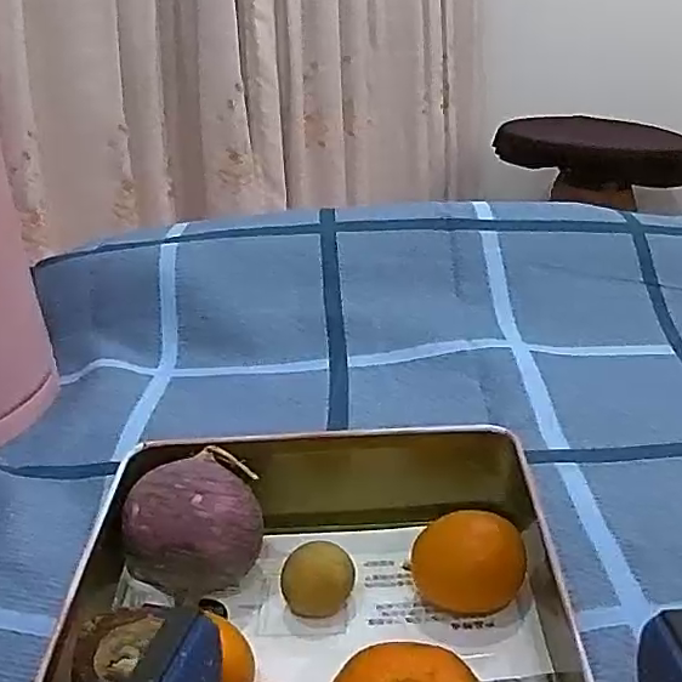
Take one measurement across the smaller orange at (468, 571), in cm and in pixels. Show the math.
Real size ≈ 3.7 cm
Endpoints: (468, 510), (468, 618)
Apparent size = 618 - 510 = 108 px
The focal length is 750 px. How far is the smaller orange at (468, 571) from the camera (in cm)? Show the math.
Distance = focal length × real size / apparent size = 750 × 3.7 / 108 = 25.7 cm
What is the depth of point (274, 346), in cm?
43.7
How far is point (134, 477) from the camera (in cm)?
26.7
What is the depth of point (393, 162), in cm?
214.9
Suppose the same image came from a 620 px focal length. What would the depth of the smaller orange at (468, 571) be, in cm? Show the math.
Distance = focal length × real size / apparent size = 620 × 3.7 / 108 = 21.2 cm
